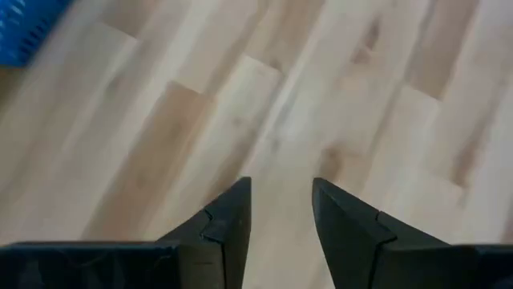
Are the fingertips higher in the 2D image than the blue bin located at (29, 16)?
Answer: no
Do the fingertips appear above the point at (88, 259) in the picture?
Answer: yes
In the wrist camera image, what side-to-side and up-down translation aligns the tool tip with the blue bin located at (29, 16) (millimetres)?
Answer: left by 182; up by 81
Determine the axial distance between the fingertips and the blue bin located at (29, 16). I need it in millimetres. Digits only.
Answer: 117
